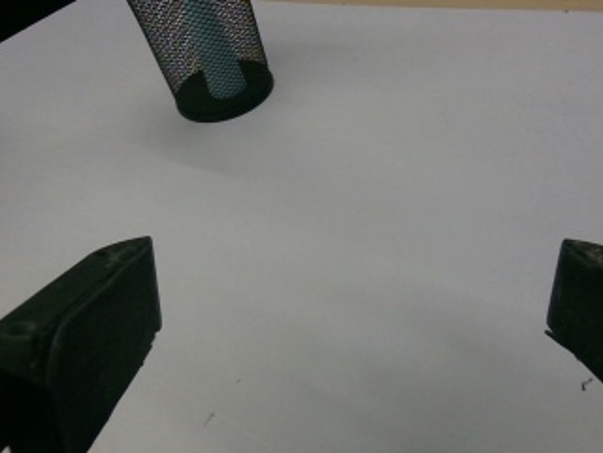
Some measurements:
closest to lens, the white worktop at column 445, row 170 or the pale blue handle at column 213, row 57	the white worktop
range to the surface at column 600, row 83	26.3 centimeters
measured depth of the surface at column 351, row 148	27.0 centimeters
